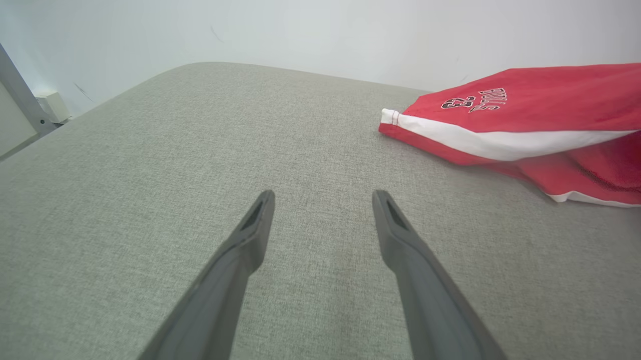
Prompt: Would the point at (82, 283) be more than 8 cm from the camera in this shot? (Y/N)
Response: Y.

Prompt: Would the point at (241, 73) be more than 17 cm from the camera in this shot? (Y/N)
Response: Y.

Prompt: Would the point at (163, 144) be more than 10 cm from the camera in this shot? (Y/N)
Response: Y.

